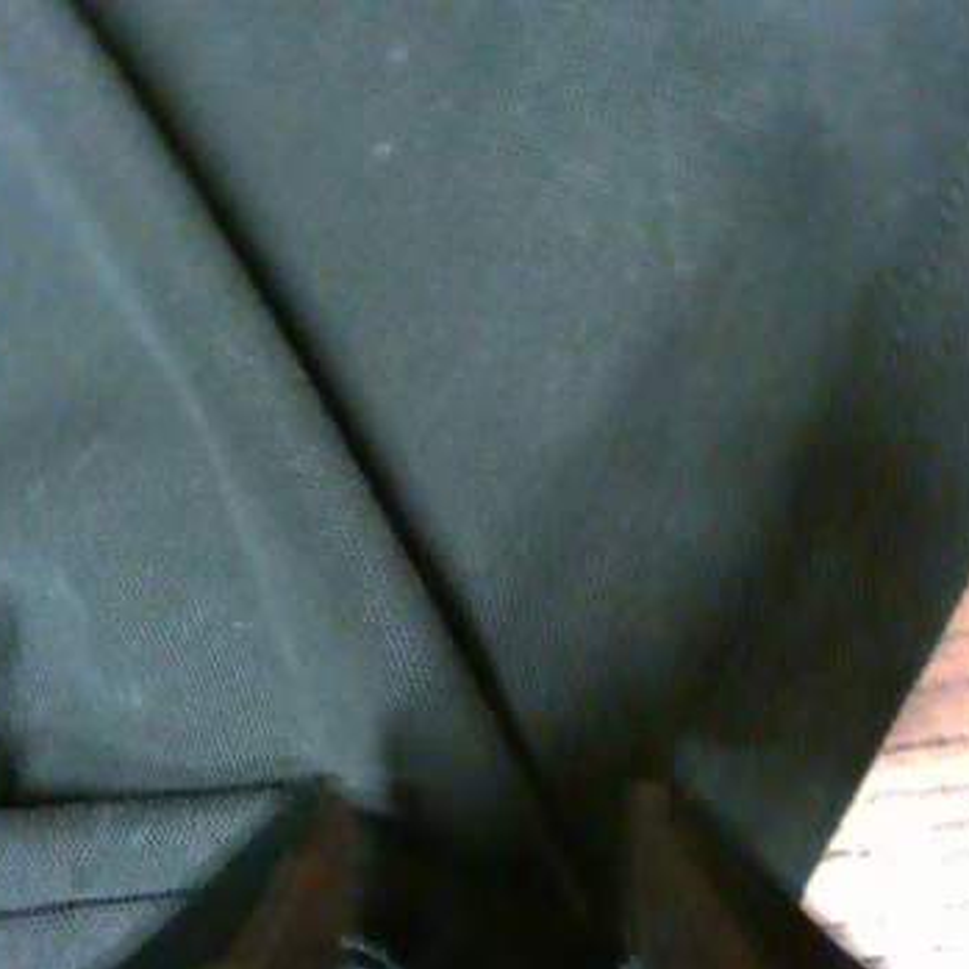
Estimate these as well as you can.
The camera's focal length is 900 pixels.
- Hey, is the hand aimed at the fabric at pixel x=370, y=392 to within about 1.9 cm? Return a boolean.
- False
- Give the along-axis distance from the fingertip plane to the fabric at pixel x=370, y=392.
- 3.6 cm.
